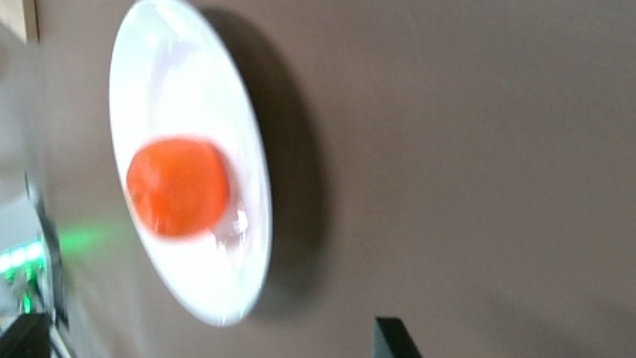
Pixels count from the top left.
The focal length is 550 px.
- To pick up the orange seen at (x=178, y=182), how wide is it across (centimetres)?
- 6.9 cm
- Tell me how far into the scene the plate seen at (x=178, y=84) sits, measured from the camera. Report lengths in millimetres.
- 408 mm
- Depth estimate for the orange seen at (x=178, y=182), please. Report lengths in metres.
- 0.363 m
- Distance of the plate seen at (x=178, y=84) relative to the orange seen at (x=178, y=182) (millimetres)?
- 82 mm
